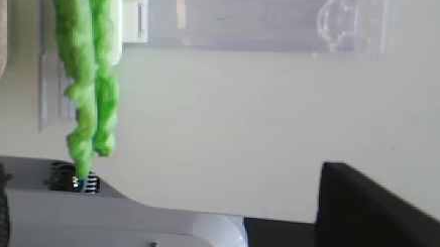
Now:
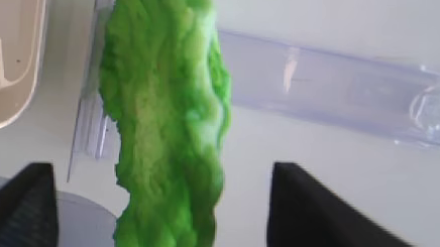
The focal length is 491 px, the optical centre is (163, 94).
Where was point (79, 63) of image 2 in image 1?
[42, 38]
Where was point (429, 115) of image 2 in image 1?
[334, 25]
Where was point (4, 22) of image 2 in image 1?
out of view
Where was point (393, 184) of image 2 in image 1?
[321, 95]
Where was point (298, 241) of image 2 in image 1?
on the gripper
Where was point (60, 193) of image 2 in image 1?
[45, 158]
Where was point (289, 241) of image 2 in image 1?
on the gripper
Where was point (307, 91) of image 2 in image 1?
[228, 25]
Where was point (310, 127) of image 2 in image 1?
[238, 56]
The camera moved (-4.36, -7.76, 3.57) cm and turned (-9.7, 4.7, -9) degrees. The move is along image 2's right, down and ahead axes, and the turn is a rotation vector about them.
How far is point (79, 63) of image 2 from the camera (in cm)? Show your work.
Same point in image 1: (42, 38)
Lens distortion: small
Without the rotation = (42, 38) rotated by (9.7, -4.7, 9) degrees = (11, -74)
Parallax in y = -74 - 63 = -137 px
Pixels from centre = -74 - 94 = -168 px
Depth = (focal length × move down - pixels from centre × move ahead) / parallax = (491 × (-7.76) - (-168) × 3.57) / (-137) = (-3810.16 - (-599.76)) / (-137) = -3210.4 / (-137) = 23.4 cm
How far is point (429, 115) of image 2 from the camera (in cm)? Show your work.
Same point in image 1: (334, 25)
Lens distortion: small
Without the rotation = (334, 25) rotated by (9.7, -4.7, 9) degrees = (310, -34)
Parallax in y = -34 - 115 = -149 px
Pixels from centre = -34 - 94 = -128 px
Depth = (focal length × move down - pixels from centre × move ahead) / parallax = (491 × (-7.76) - (-128) × 3.57) / (-149) = (-3810.16 - (-456.96)) / (-149) = -3353.2 / (-149) = 22.5 cm
